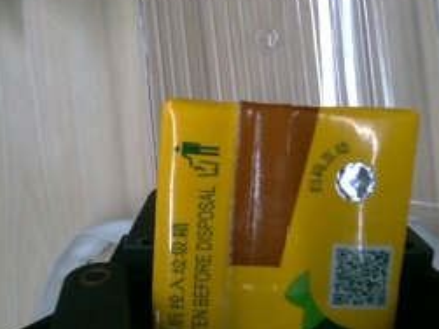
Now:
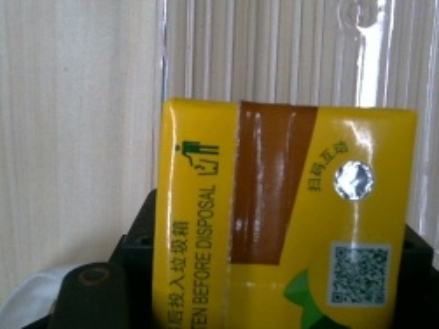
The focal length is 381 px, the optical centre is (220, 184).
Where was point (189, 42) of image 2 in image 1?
[160, 71]
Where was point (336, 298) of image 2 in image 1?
moved
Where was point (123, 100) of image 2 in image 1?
[120, 115]
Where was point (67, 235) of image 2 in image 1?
[90, 214]
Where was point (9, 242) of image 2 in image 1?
[49, 225]
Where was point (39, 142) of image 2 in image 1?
[65, 152]
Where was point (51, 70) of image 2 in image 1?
[69, 102]
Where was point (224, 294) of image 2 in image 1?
moved
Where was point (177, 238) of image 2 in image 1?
moved
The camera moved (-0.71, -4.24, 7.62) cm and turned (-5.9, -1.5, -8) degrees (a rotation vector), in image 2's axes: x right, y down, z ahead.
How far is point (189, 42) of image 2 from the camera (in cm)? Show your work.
Same point in image 1: (160, 71)
Lens distortion: small
Without the rotation = (160, 71) rotated by (5.9, 1.5, 8) degrees = (188, 20)
Shift in y = 20 − 42 = -22 px
Pixels from centre = 20 − 184 = -164 px
Depth = (focal length × move down − pixels from centre × move ahead) ÷ shift = (381 × (-4.24) − (-164) × 7.62) ÷ (-22) = (-1615.44 − (-1249.68)) ÷ (-22) = -365.76 ÷ (-22) = 16.6 cm
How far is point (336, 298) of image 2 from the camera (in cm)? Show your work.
Same point in image 1: it moved, so can't triangulate
Depth by eye ≈ 7.0 cm
